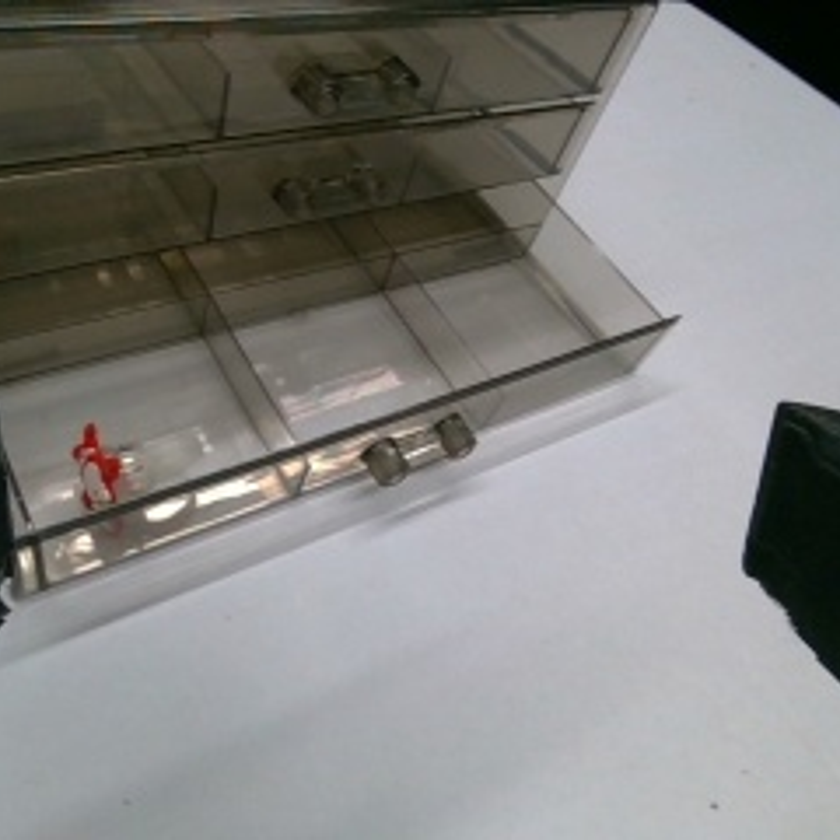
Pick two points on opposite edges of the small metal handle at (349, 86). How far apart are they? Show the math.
Real span ≈ 3.4 cm
Endpoints: (292, 89), (417, 83)
Apparent span = √((417 - 292)² + (89 - 83)²) = 125 px
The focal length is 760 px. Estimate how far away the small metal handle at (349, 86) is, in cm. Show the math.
Depth = focal length × real span / apparent span = 760 × 3.4 / 125 = 20.7 cm
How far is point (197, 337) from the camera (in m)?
0.246
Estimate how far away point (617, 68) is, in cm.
25.6
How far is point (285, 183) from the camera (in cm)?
21.7
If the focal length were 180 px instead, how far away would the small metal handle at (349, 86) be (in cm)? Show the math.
Depth = focal length × real span / apparent span = 180 × 3.4 / 125 = 4.9 cm
